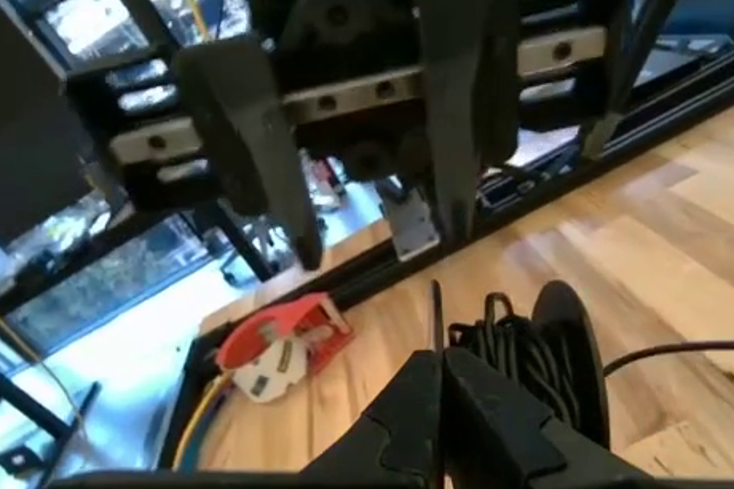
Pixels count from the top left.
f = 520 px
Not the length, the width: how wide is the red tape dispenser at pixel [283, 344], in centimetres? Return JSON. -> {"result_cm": 12.3}
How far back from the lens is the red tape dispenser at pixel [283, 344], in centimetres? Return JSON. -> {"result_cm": 51.1}
